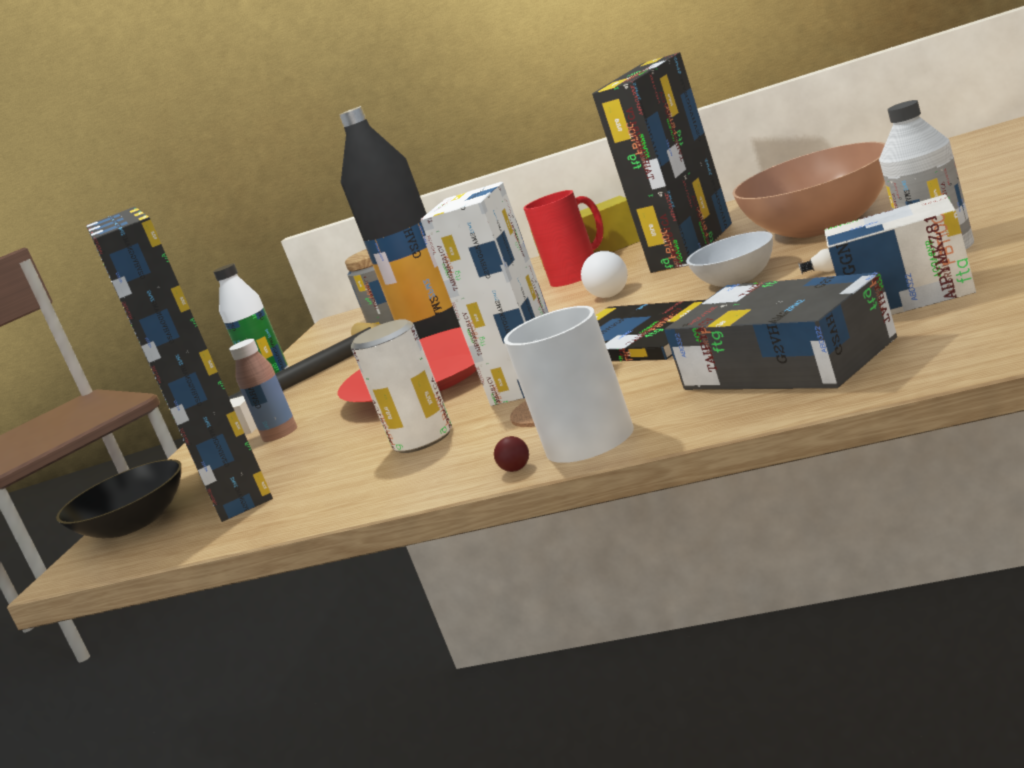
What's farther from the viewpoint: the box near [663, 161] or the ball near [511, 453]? The box, it's more distant.
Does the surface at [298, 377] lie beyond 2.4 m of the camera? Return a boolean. False
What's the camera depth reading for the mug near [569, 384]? I'd estimate 1.11 m.
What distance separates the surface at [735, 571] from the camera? Approximately 2.09 m.
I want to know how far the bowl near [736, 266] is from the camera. 1.43 m, roughly.
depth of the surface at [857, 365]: About 1.11 m.
